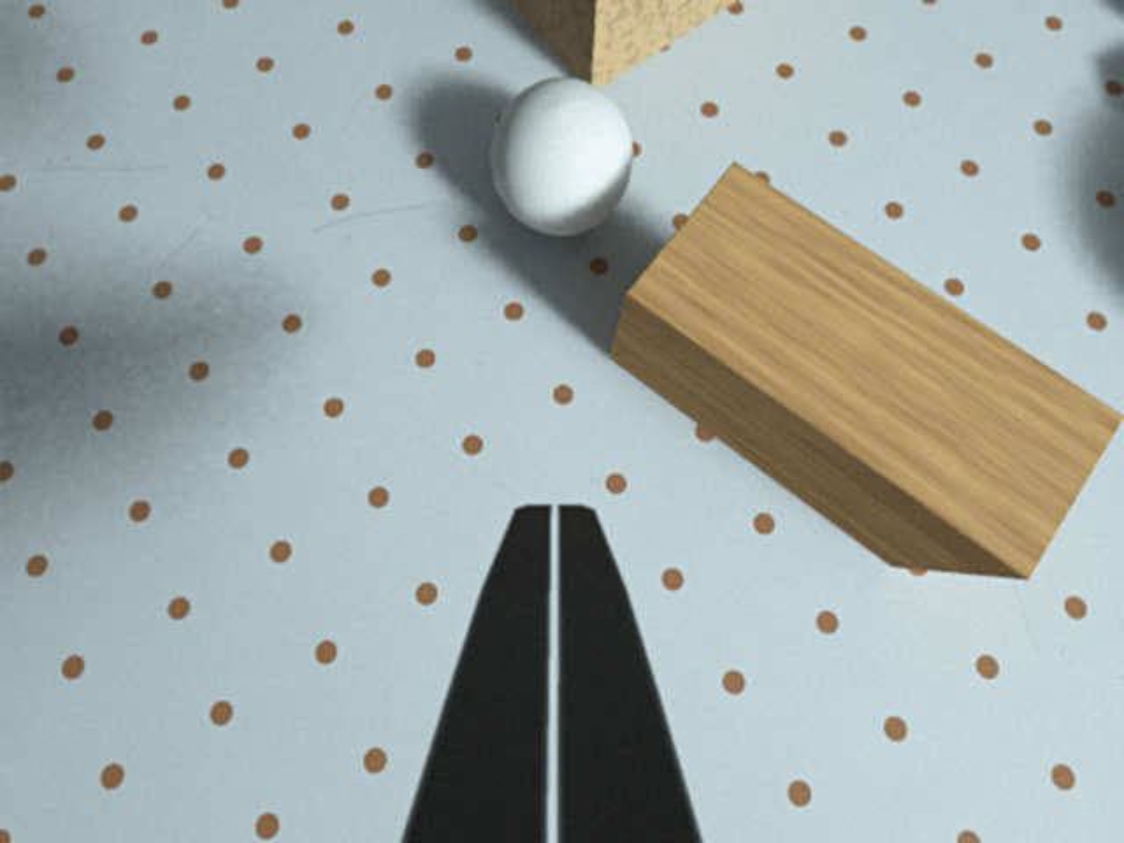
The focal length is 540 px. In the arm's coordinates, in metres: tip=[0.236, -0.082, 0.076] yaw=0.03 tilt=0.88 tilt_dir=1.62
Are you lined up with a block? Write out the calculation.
Block: at (859, 387)
Spot straight below the gripper: (559, 524)
Error right in the picture: about 0.067 m
Error up in the picture: about 0.029 m
Picture right, in the arm's axes = (cos(yaw), sin(yaw)) = (cos(0.03), sin(0.03)) = (1.000, 0.030)
Picture up, in the arm's axes = (-sin(yaw), cos(yaw)) = (-0.030, 1.000)
Move = error right * picture right + error up * picture up = 0.067 * (1.000, 0.030) + 0.029 * (-0.030, 1.000) = (0.066, 0.031) m
Target = tip + move = (0.236, -0.082) + (0.066, 0.031) = (0.302, -0.051) m
Distance to move = sqrt(0.066^2 + 0.031^2) = 0.073 m
Lined up (within 0.02 m)? 0.073 >= 0.02, so no
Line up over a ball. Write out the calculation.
Ball: at (561, 157)
Spot straight below the gripper: (559, 524)
Error right in the picture: about 0.000 m
Error up in the picture: about 0.096 m
Picture right, in the arm's axes = (cos(yaw), sin(yaw)) = (cos(0.03), sin(0.03)) = (1.000, 0.030)
Picture up, in the arm's axes = (-sin(yaw), cos(yaw)) = (-0.030, 1.000)
Move = error right * picture right + error up * picture up = 0.000 * (1.000, 0.030) + 0.096 * (-0.030, 1.000) = (-0.003, 0.096) m
Target = tip + move = (0.236, -0.082) + (-0.003, 0.096) = (0.233, 0.014) m
Distance to move = sqrt((-0.003)^2 + 0.096^2) = 0.096 m
Lined up before moving (within 0.02 m)? 0.096 >= 0.02, so no
